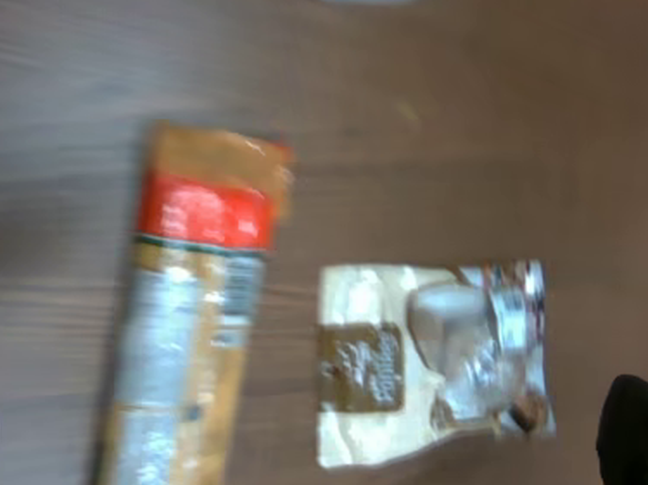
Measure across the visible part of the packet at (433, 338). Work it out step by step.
Physical span ≈ 14.9 cm
Edges: (431, 269), (436, 443)
Apparent span = √((436 − 431)² + (443 − 269)²) = 174 px
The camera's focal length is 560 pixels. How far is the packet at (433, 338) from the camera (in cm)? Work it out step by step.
Depth = focal length × physical span / apparent span = 560 × 14.9 / 174 = 48.0 cm
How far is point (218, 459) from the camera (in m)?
0.370
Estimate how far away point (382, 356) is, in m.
0.454
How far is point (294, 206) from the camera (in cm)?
40.7
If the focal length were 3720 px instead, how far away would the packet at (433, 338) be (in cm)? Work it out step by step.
Depth = focal length × physical span / apparent span = 3720 × 14.9 / 174 = 318.6 cm
